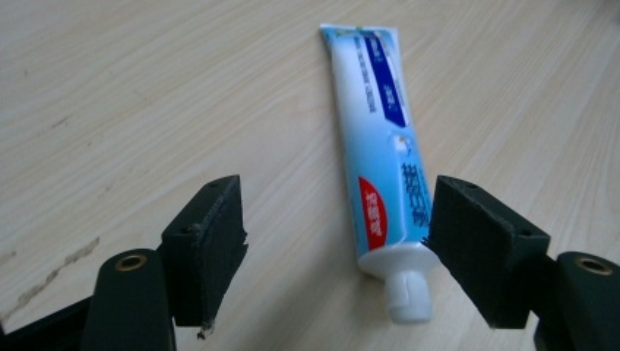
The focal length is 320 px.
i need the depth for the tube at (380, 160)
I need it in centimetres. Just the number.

15

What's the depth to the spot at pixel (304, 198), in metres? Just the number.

0.17

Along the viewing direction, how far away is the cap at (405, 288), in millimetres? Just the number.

125

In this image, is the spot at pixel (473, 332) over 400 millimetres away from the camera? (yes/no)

No.

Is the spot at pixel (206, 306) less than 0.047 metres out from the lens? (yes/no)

No.

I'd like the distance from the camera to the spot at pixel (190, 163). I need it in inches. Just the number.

7

